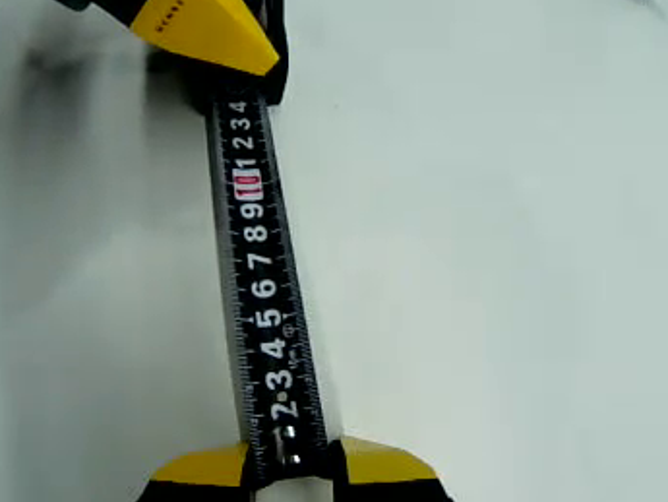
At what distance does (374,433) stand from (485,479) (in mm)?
47

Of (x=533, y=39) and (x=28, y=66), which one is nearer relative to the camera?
(x=28, y=66)

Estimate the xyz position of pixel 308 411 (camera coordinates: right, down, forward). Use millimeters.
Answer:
(-6, 47, 113)

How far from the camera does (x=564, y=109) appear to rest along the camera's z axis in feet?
0.630

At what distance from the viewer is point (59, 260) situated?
13.7 centimetres

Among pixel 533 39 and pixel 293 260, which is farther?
pixel 533 39

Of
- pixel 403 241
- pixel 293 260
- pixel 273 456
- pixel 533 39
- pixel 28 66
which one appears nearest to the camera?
pixel 273 456

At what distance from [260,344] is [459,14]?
219mm

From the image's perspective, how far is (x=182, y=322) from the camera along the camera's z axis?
135mm

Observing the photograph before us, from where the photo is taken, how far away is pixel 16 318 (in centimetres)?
12.7

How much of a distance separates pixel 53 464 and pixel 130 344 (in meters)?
0.058

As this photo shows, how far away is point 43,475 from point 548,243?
22.3 cm

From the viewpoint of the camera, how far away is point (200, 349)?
0.433 ft

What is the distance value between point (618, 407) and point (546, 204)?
96 mm

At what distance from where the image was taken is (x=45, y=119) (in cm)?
16.2

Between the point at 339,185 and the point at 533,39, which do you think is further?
the point at 533,39

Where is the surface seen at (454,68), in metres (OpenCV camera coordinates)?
(0.064, -0.093, 0.192)

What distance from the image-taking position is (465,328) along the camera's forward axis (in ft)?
0.471

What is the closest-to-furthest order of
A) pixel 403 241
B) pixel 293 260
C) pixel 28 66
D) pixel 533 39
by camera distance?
1. pixel 293 260
2. pixel 403 241
3. pixel 28 66
4. pixel 533 39

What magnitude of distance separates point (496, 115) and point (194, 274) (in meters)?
0.156

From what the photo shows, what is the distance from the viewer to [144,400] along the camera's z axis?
0.123m

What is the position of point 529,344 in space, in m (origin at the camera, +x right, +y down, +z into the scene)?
(0.076, 0.035, 0.144)

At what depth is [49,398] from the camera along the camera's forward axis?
118 mm
